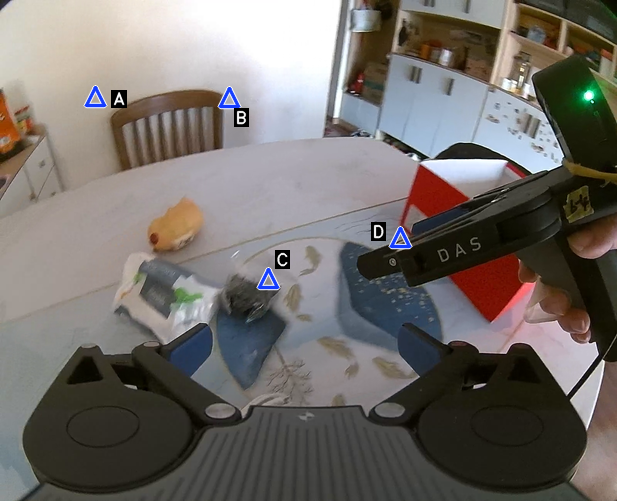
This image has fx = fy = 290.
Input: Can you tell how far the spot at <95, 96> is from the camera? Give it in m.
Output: 0.74 m
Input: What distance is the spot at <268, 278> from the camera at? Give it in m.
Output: 0.33 m
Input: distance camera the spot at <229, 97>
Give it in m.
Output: 1.06 m
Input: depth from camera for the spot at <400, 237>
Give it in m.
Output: 0.41 m
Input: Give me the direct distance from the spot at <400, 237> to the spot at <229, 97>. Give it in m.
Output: 1.02 m
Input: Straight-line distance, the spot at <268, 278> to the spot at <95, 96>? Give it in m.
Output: 1.06 m
